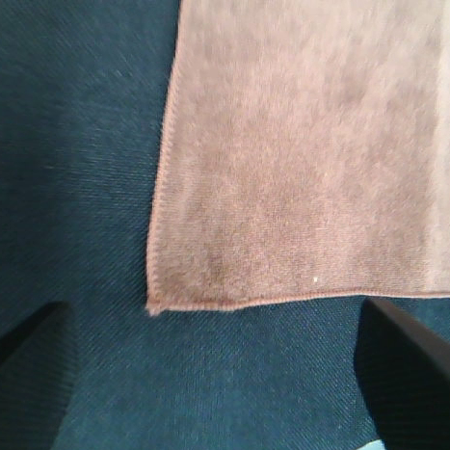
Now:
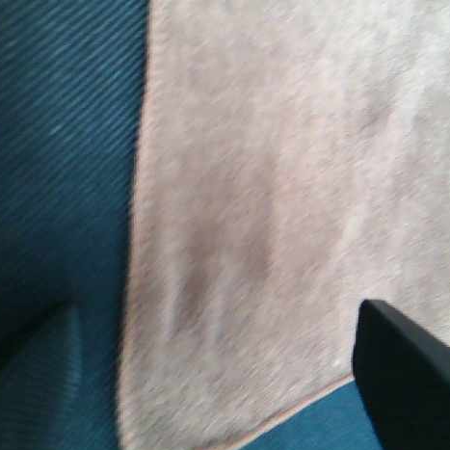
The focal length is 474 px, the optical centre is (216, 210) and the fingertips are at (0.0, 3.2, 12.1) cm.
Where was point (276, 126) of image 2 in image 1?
[267, 92]
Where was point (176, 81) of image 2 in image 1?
[196, 52]
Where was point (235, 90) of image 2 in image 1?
[237, 62]
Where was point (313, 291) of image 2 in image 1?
[295, 217]
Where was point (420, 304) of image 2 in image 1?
[394, 251]
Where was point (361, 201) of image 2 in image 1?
[338, 159]
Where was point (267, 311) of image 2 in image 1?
[257, 225]
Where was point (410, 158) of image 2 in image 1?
[384, 134]
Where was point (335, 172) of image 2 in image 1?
[316, 132]
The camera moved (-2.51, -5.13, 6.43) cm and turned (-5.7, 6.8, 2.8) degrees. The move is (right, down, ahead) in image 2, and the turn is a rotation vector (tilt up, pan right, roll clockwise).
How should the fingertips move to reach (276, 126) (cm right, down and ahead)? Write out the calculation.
In image 1: (267, 92)
Lens distortion: small
Without the rotation = (267, 92) rotated by (5.7, -6.8, -2.8) degrees = (204, 40)
Disparity in y = 40 - 126 = -86 px
Pixels from centre = 40 - 210 = -170 px
Depth = (focal length * move down - pixels from centre * move ahead) / disparity = (474 * (-5.13) - (-170) * 6.43) / (-86) = (-2431.62 - (-1093.1)) / (-86) = -1338.52 / (-86) = 15.6 cm
Right of the camera = (x - centre x) * depth / focal length = (276 - 216) * 15.6 / 474 = 2.0 cm
Down from the camera = (y - centre y) * depth / focal length = (126 - 210) * 15.6 / 474 = -2.8 cm
Offset = (right, down, depth) - fingertips = (2.0, -2.8, 15.6) - (0.0, 3.2, 12.1) = (2.0, -6.0, 3.5) cm
Would the fingertips close on that exact spot? no
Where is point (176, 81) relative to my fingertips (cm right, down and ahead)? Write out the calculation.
In image 1: (196, 52)
Lens distortion: small
Without the rotation = (196, 52) rotated by (5.7, -6.8, -2.8) degrees = (128, -2)
Disparity in y = -2 - 81 = -83 px
Pixels from centre = -2 - 210 = -212 px
Depth = (focal length * move down - pixels from centre * move ahead) / disparity = (474 * (-5.13) - (-212) * 6.43) / (-83) = (-2431.62 - (-1363.16)) / (-83) = -1068.46 / (-83) = 12.9 cm
Right of the camera = (x - centre x) * depth / focal length = (176 - 216) * 12.9 / 474 = -1.1 cm
Down from the camera = (y - centre y) * depth / focal length = (81 - 210) * 12.9 / 474 = -3.5 cm
Offset = (right, down, depth) - fingertips = (-1.1, -3.5, 12.9) - (0.0, 3.2, 12.1) = (-1.1, -6.7, 0.8) cm
Would the fingertips close on that exact spot? no
